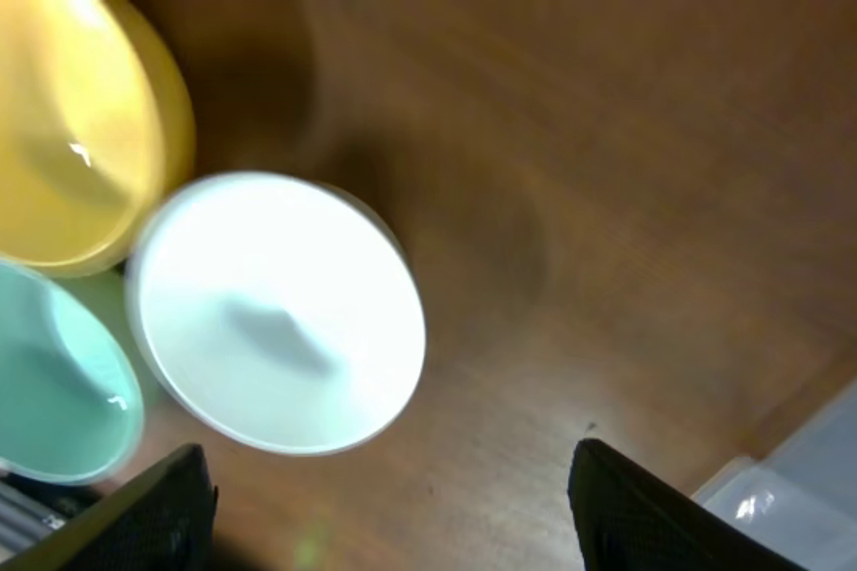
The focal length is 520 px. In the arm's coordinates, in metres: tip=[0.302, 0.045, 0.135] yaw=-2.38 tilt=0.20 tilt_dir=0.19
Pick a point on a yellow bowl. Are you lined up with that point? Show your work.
Yellow bowl: pixel (40, 119)
Spot straight below the gripper: (449, 255)
Offset right in the image ~ -0.190 m
Offset up in the image ~ 0.054 m
Image right, in the arm's axes = (cos(yaw), sin(yaw)) = (cos(-2.38), sin(-2.38)) = (-0.724, -0.690)
Image up, in the arm's axes = (-sin(yaw), cos(yaw)) = (0.690, -0.724)
Move = offset right * image right + offset up * image up = -0.190 * (-0.724, -0.690) + 0.054 * (0.690, -0.724) = (0.175, 0.092) m
New position = tip + move = (0.302, 0.045) + (0.175, 0.092) = (0.477, 0.137) m
Distance to move = sqrt(0.175**2 + 0.092**2) = 0.198 m
Lined up (within 0.02 m)? 0.198 >= 0.02, so no
